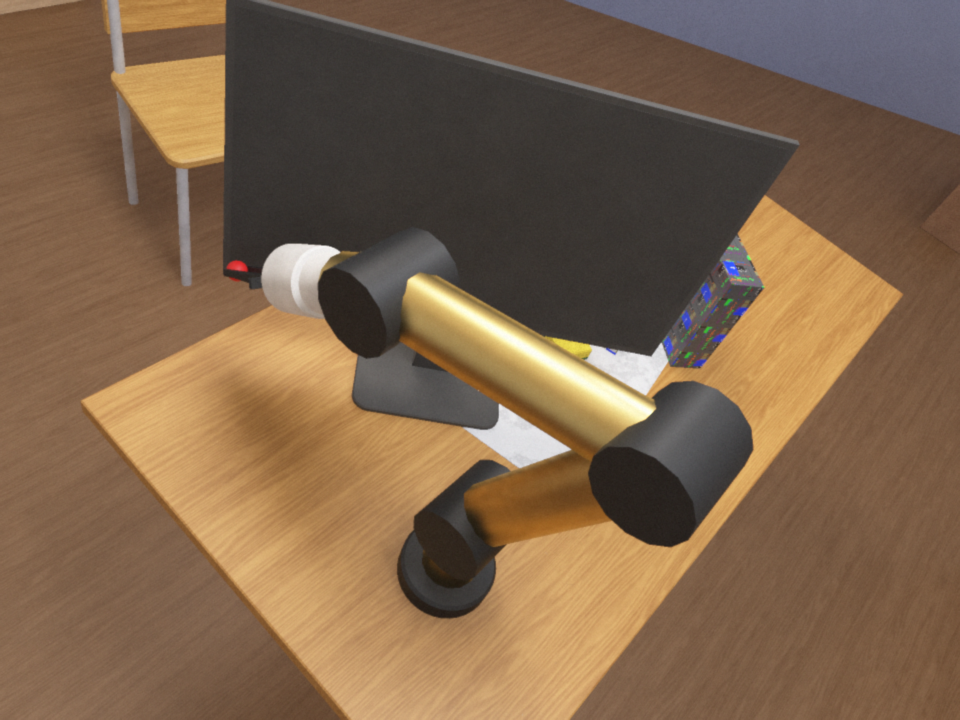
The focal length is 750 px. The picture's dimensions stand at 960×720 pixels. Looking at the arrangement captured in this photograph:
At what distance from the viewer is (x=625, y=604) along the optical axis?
3.269 ft

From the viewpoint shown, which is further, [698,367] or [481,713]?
[698,367]

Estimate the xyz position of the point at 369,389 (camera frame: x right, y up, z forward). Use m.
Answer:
(-0.160, -0.043, 1.088)

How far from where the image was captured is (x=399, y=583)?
92.7 cm

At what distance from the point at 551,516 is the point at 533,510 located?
0.071 ft

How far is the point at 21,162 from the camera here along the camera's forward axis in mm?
2354

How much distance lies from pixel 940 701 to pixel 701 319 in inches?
61.26

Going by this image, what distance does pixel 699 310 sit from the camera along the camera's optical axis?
4.010 feet

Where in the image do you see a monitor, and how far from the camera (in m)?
(483, 177), 0.857 m

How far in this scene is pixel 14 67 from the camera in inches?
103.09

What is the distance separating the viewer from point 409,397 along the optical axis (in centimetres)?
109.9

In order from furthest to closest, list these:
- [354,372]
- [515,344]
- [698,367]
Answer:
[698,367] > [354,372] > [515,344]

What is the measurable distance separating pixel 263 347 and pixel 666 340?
678 mm

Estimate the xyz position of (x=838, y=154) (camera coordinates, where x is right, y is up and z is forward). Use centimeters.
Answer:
(184.6, 105.8, 387.1)

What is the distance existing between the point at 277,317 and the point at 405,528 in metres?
0.388

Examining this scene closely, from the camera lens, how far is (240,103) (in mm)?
789

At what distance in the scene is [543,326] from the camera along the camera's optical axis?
3.445 feet

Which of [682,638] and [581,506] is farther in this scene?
[682,638]
